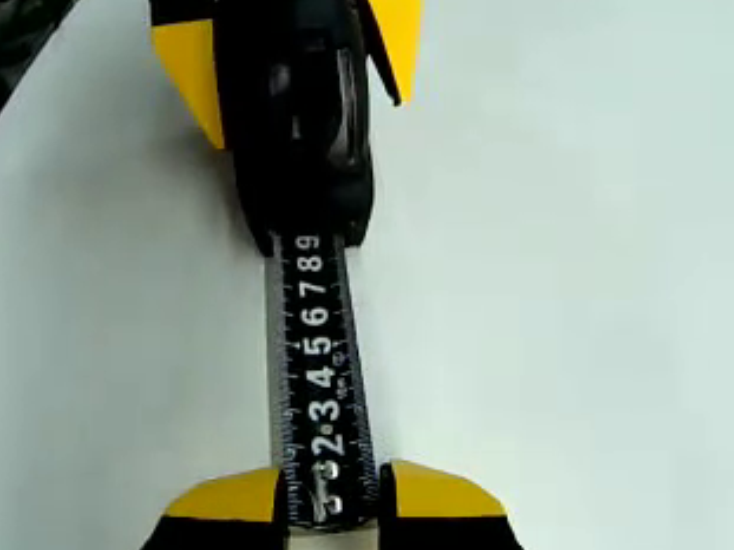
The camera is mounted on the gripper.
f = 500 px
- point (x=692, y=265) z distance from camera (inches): 6.6
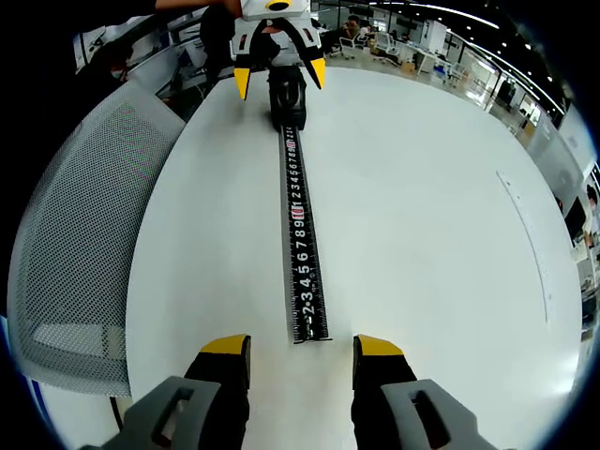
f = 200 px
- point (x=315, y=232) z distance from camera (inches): 6.7
